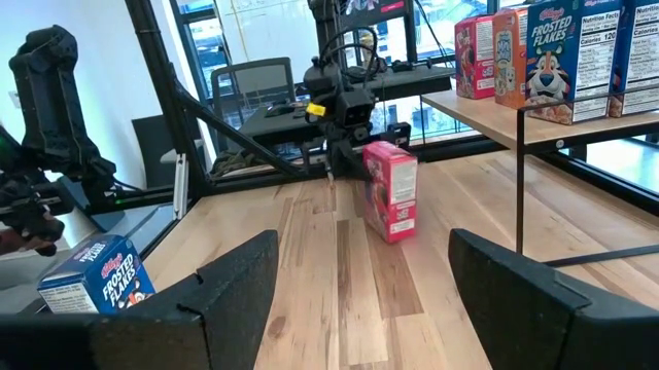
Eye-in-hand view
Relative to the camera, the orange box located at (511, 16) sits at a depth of 41.5 cm.
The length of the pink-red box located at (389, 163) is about 13.5 cm.
